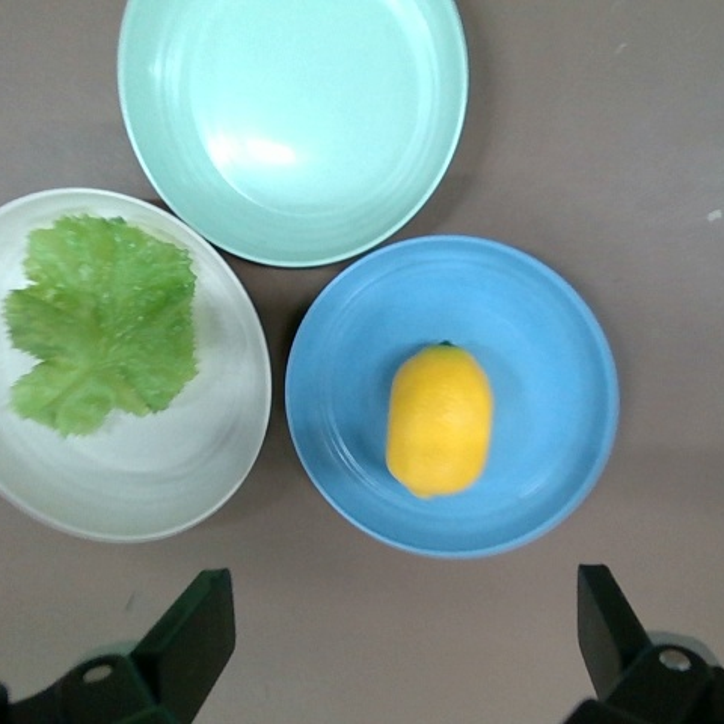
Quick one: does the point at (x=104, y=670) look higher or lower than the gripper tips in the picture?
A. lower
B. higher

A

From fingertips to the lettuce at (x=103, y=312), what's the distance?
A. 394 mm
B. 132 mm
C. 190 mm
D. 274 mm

D

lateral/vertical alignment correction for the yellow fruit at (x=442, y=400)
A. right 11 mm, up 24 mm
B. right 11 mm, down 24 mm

A

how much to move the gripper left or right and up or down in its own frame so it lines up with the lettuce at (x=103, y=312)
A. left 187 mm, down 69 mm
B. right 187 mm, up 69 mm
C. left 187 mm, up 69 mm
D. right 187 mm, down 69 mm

C

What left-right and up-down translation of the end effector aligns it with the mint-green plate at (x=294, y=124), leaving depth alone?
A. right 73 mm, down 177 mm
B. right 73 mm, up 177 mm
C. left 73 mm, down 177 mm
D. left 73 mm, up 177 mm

D

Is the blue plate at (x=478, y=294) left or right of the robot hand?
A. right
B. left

A

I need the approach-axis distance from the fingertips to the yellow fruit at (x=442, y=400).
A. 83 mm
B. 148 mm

B

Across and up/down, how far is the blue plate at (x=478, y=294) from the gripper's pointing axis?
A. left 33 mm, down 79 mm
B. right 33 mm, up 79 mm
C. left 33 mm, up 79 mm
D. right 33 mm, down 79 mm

B

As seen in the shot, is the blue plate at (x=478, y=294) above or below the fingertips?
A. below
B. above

B

